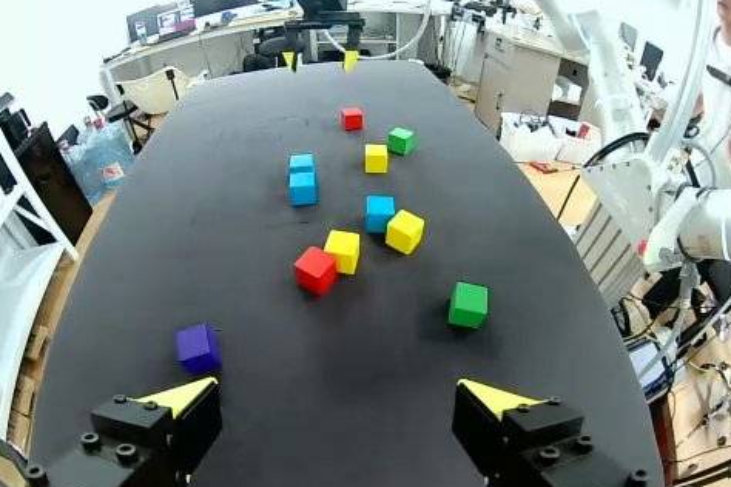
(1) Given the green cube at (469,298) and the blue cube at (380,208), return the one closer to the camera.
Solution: green cube
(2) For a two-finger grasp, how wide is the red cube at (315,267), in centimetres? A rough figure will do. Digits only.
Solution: 4
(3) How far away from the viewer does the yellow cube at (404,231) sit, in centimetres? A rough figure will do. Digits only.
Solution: 33
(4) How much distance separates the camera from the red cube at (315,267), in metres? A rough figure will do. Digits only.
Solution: 0.31
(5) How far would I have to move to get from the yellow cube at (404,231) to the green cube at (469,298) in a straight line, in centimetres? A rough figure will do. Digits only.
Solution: 10
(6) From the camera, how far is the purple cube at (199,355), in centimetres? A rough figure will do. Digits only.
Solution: 25
